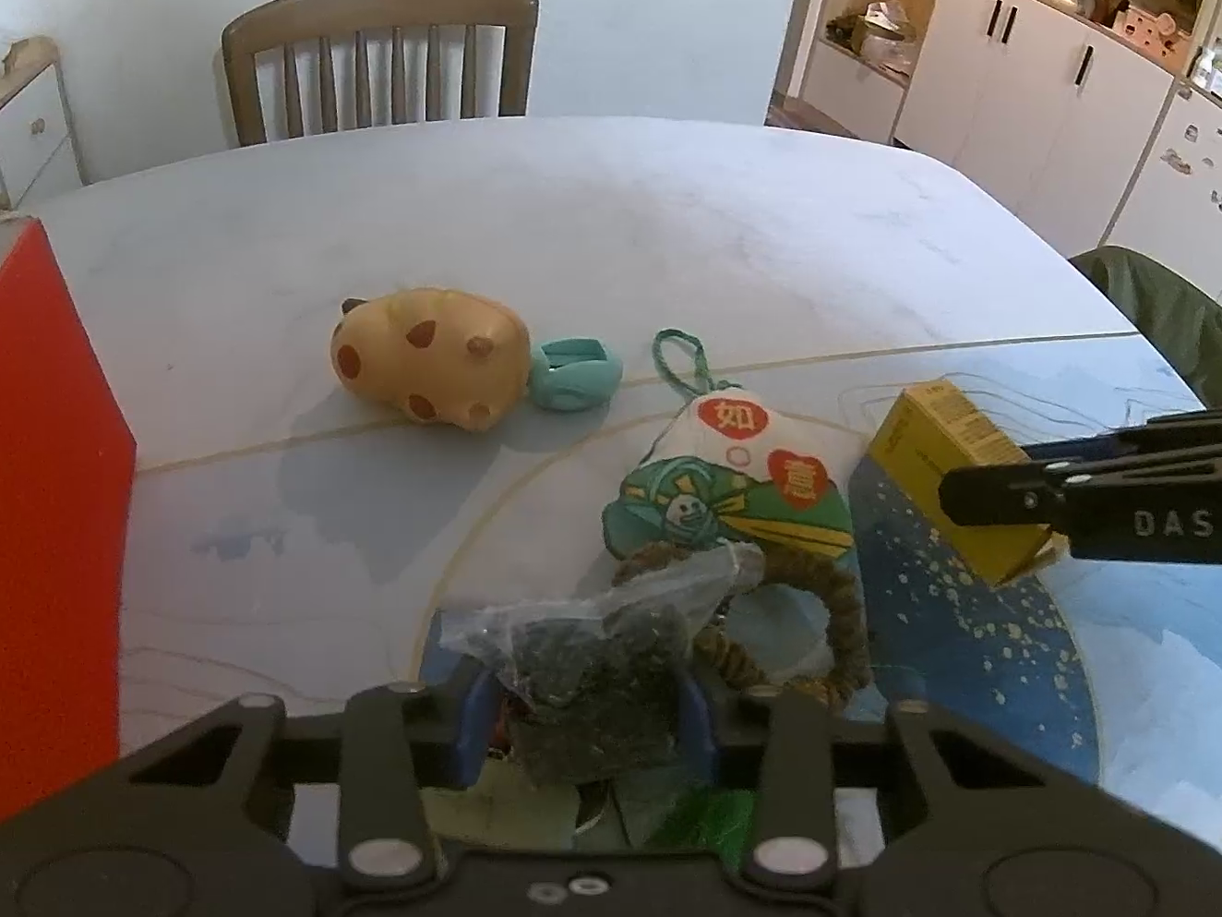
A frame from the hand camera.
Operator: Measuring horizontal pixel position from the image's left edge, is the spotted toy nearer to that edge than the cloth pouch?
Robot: yes
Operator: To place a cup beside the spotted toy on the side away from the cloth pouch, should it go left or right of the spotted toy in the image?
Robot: left
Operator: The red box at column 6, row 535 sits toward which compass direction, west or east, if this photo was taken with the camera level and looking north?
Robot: west
